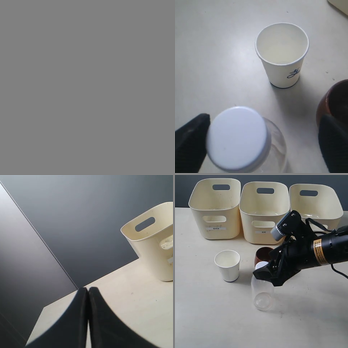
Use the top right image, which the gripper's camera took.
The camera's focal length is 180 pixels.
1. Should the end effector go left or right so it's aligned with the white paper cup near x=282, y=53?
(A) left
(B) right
(B) right
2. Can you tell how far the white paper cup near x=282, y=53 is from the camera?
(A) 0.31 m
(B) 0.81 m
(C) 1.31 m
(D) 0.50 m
(A) 0.31 m
